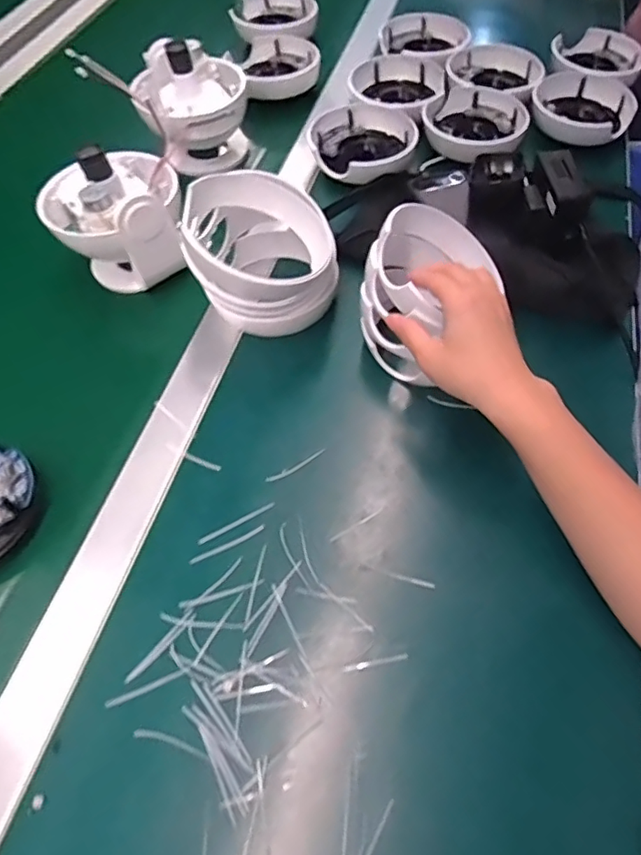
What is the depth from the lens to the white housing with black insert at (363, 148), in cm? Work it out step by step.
Opposite edges: (306, 139), (419, 139)
Real size across the line of sight ≈ 12.4 cm
Size in pixels = 419 − 306 = 113 px
Focal length ≈ 560 px
Distance = focal length × real size ÷ size in pixels = 560 × 12.4 ÷ 113 = 61.5 cm
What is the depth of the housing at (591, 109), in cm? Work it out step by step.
Opposite edges: (530, 109), (638, 109)
Real size across the line of sight ≈ 12.6 cm
Size in pixels = 638 − 530 = 108 px
Distance = focal length × real size ÷ size in pixels = 560 × 12.6 ÷ 108 = 65.3 cm
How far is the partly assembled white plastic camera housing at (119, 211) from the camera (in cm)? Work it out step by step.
Opposite edges: (35, 212), (180, 212)
Real size across the line of sight ≈ 13.2 cm
Size in pixels = 180 − 35 = 145 px
Distance = focal length × real size ÷ size in pixels = 560 × 13.2 ÷ 145 = 51.0 cm
